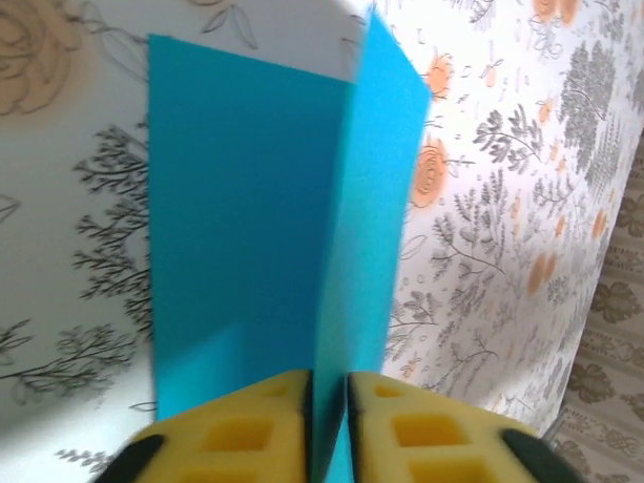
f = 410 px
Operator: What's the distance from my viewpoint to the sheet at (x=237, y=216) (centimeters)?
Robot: 10.5
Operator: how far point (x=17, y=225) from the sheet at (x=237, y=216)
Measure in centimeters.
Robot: 4.6
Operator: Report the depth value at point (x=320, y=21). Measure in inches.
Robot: 4.4
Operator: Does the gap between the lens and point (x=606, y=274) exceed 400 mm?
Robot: Yep.
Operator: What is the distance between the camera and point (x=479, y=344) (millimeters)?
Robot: 276
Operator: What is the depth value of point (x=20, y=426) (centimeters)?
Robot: 8.2
